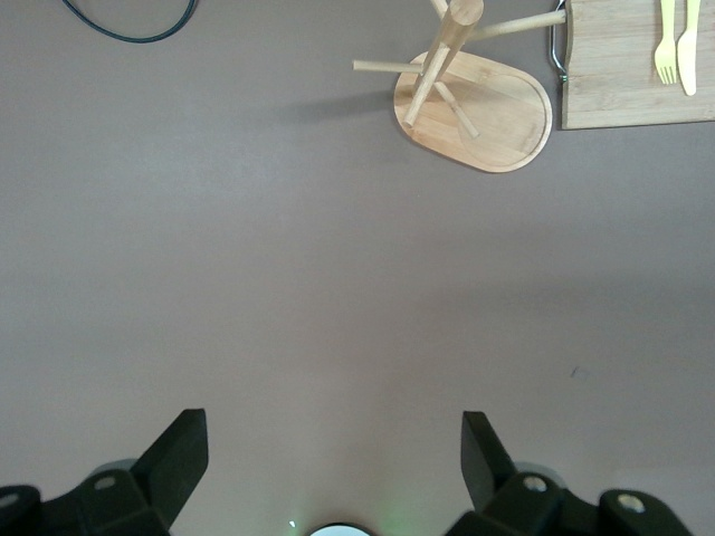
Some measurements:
Q: Where along the depth axis is the spot at (686, 121), counting from the camera?
A: 57.8 cm
Q: The spot at (266, 310) and the spot at (12, 233): distance?
A: 39.1 cm
Q: i need the depth for the spot at (454, 300)
A: 64.4 cm
Q: Work out how far the spot at (266, 310) is from the camera's viewpoint.
A: 65.2 cm
Q: How far off is the spot at (242, 306) from whoever took this picture?
A: 65.1 cm
Q: Where along the depth axis is the spot at (689, 447), counting from the camera?
A: 68.3 cm
